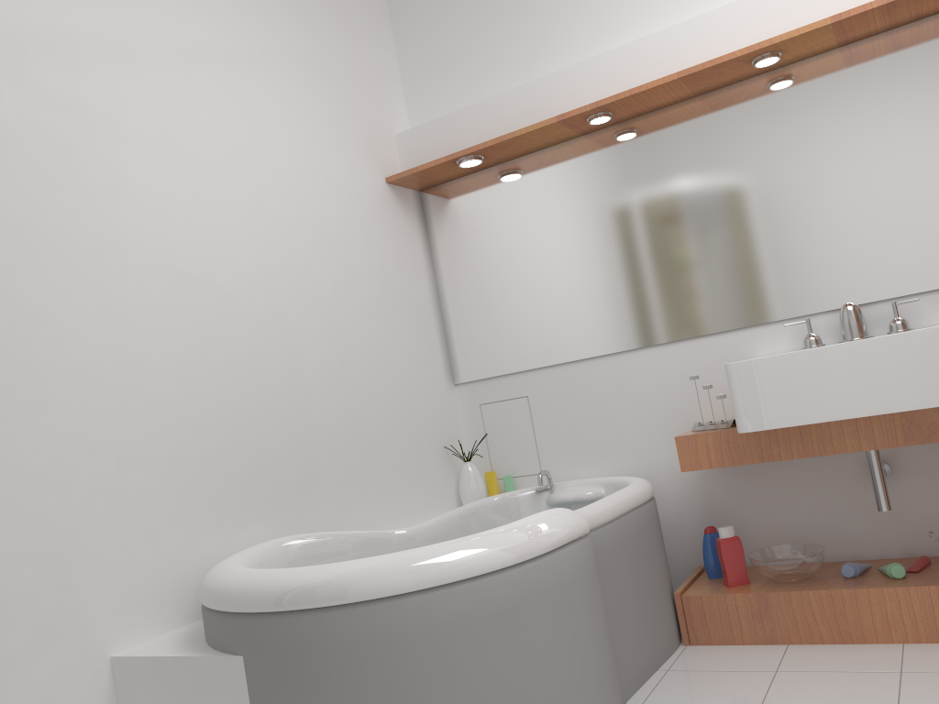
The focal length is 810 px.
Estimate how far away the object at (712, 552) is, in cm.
294.8
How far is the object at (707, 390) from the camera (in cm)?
285.1
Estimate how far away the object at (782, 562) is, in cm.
276.2
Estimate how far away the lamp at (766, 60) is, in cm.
278.2
